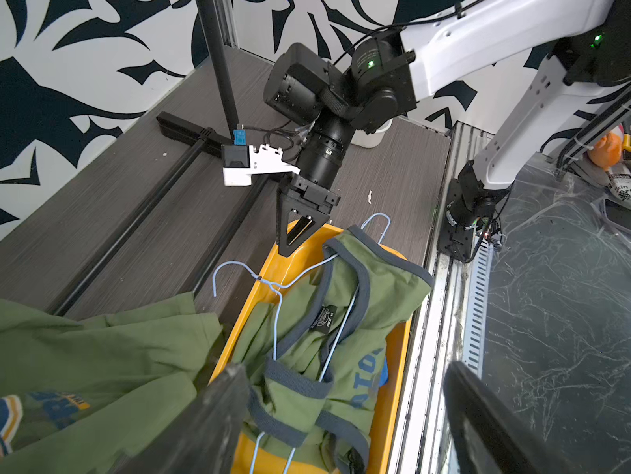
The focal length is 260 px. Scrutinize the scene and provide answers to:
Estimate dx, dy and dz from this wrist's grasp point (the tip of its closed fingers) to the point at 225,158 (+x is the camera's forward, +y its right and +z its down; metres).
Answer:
(0.221, -0.112, -0.133)

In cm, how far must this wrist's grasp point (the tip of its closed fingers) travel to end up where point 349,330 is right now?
28.0

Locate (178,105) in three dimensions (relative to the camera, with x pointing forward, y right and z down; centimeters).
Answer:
(67.9, -33.3, -30.5)

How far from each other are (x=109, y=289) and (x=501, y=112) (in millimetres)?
951

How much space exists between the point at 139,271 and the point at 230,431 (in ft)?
1.618

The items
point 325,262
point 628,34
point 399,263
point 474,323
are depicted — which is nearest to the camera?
point 628,34

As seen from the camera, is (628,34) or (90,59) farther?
(90,59)

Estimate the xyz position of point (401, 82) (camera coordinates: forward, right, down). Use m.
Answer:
(0.273, 0.094, -0.156)

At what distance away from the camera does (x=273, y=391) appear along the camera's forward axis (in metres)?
0.315

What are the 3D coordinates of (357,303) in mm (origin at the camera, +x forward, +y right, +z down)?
(374, 62, 88)

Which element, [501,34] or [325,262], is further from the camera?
[325,262]

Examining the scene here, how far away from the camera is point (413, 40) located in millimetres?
263

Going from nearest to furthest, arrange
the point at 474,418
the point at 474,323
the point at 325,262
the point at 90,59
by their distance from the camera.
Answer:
the point at 474,418 → the point at 325,262 → the point at 474,323 → the point at 90,59

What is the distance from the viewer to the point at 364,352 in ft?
1.155

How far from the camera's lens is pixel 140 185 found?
1.870ft

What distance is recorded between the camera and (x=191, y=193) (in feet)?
1.861

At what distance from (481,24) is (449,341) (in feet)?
1.463

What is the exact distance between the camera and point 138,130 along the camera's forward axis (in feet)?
2.072

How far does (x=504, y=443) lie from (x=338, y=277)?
0.364 meters

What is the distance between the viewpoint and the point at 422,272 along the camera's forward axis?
0.399m

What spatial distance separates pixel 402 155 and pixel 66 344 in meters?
0.688

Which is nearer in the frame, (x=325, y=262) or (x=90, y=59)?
(x=325, y=262)

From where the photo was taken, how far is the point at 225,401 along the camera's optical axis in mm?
87

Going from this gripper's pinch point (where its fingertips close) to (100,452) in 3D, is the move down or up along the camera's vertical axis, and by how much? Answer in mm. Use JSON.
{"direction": "down", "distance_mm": 106}

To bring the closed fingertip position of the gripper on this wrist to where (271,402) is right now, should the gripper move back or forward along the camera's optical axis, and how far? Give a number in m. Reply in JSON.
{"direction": "forward", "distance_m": 0.218}

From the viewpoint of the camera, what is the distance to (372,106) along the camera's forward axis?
28.6cm

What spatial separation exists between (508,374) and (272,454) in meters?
0.410
